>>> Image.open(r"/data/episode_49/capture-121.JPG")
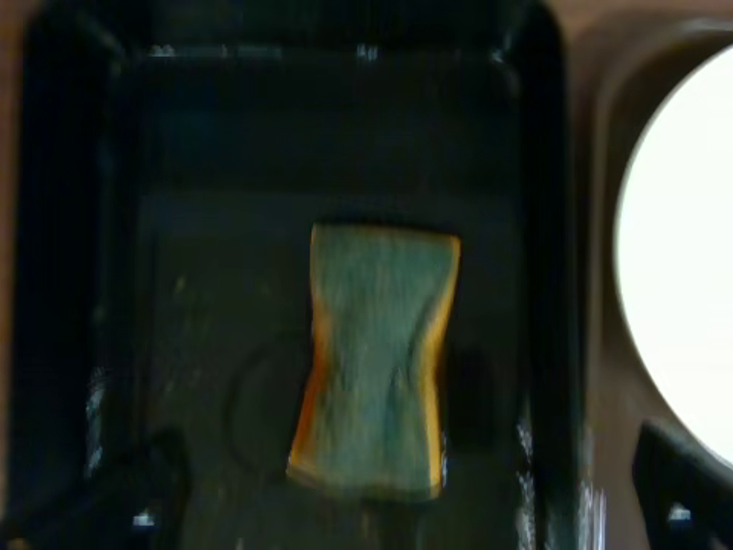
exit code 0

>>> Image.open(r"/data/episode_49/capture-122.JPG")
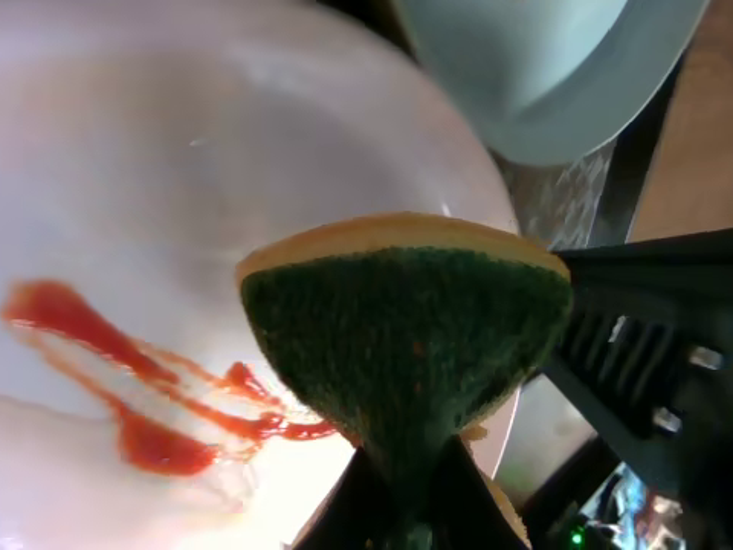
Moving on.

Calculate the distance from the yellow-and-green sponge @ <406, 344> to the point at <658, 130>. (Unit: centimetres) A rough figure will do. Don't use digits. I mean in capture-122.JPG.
Twenty-five centimetres

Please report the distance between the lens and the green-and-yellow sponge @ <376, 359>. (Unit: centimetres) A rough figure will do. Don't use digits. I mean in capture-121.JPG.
Seventeen centimetres

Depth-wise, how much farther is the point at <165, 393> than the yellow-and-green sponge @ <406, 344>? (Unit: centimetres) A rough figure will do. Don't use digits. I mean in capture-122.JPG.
Five centimetres

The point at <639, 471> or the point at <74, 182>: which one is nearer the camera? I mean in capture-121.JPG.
The point at <639, 471>

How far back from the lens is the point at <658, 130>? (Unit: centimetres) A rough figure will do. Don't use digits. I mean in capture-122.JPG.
Twenty-five centimetres

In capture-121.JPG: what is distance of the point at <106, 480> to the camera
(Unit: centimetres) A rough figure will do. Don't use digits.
Seven centimetres

